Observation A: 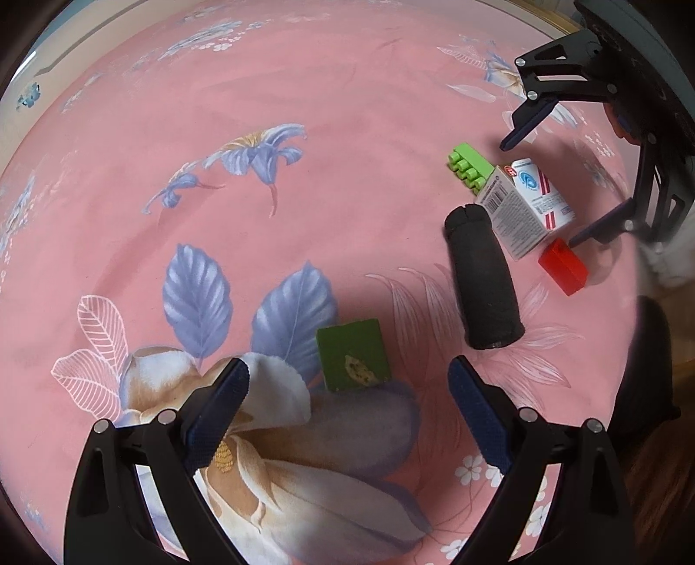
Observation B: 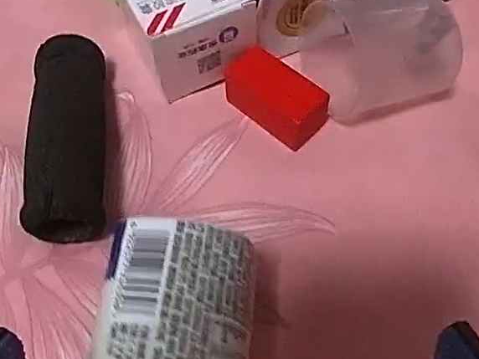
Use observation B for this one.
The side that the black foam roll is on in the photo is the left.
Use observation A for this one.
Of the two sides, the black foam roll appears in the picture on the right.
